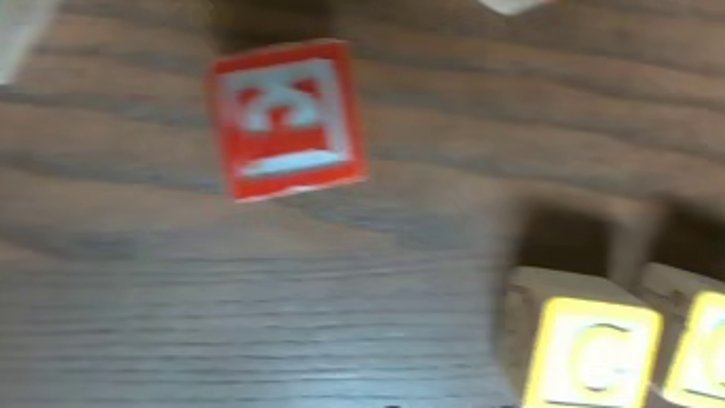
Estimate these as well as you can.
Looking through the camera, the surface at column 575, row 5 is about 18 centimetres away.
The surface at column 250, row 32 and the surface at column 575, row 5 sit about 8 centimetres from each other.
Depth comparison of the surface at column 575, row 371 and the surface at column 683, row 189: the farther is the surface at column 683, row 189.
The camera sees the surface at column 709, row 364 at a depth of 16 centimetres.
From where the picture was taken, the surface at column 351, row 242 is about 18 centimetres away.
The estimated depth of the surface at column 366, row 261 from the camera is 18 centimetres.
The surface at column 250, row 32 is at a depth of 17 centimetres.
